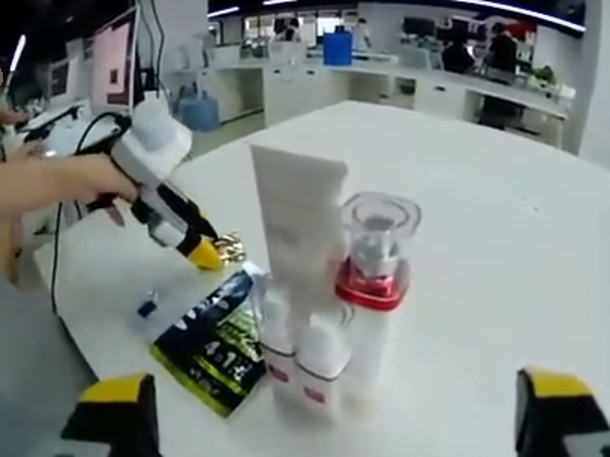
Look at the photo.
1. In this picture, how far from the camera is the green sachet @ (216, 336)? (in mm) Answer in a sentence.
Relative to the camera, the green sachet @ (216, 336) sits at a depth of 282 millimetres.
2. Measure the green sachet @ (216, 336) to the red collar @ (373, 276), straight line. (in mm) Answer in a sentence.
In the real scene, the green sachet @ (216, 336) and the red collar @ (373, 276) are separated by 191 millimetres, point to point.
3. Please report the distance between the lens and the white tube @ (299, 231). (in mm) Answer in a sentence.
From the lens, the white tube @ (299, 231) is about 172 millimetres away.
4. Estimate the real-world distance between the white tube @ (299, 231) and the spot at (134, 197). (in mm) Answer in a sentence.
The white tube @ (299, 231) and the spot at (134, 197) are 207 millimetres apart.
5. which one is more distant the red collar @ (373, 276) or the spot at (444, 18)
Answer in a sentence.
Of the two, the red collar @ (373, 276) and the spot at (444, 18), the farther is the spot at (444, 18).
